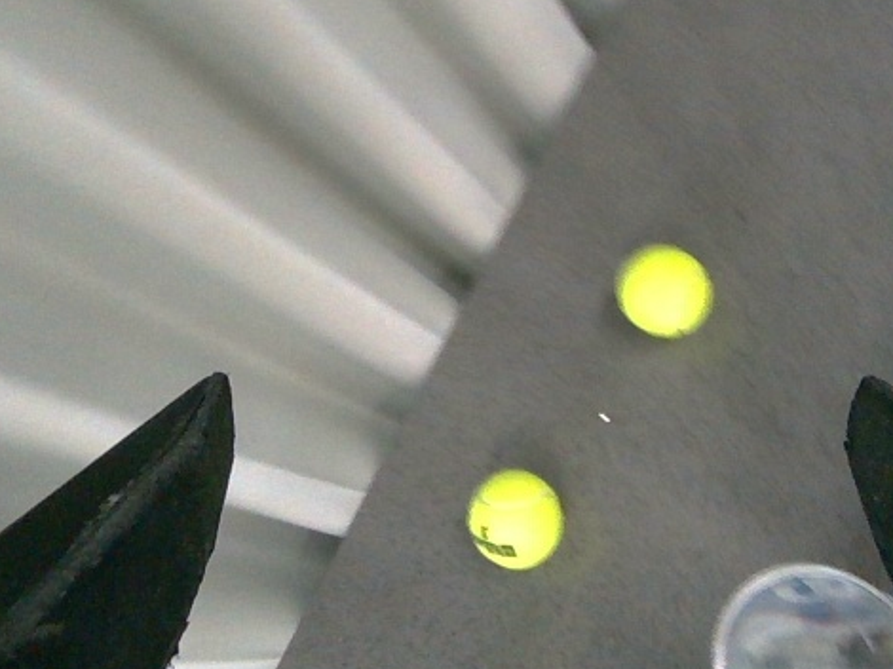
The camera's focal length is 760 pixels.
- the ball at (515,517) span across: 7 cm
